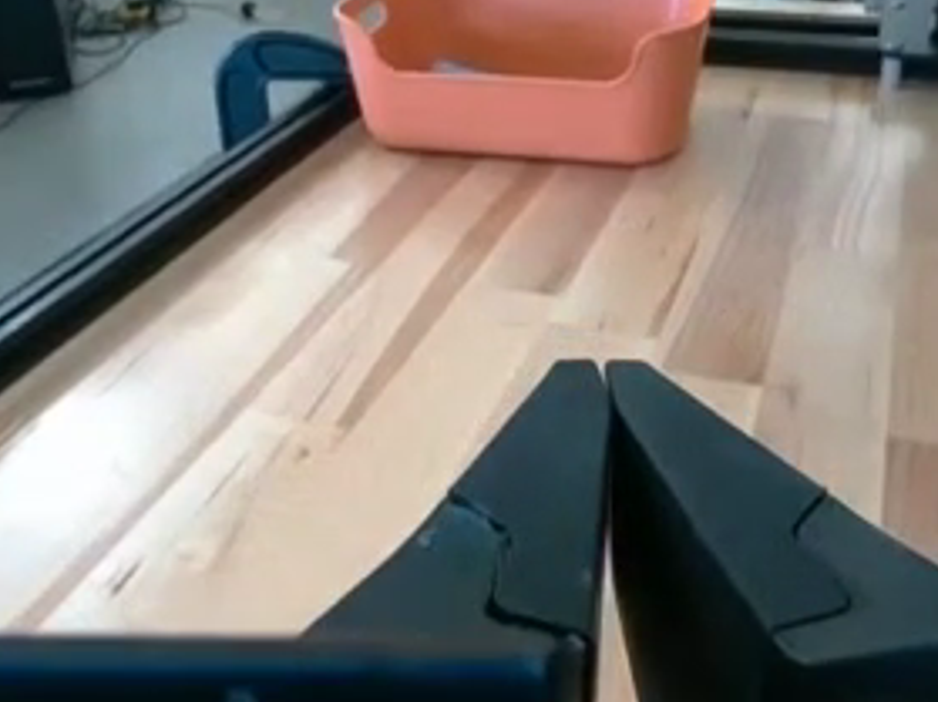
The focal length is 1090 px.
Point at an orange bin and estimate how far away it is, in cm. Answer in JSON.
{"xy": [536, 31], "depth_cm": 69.0}
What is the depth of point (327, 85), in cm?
66.8
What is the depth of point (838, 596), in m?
0.061
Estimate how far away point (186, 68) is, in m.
3.620
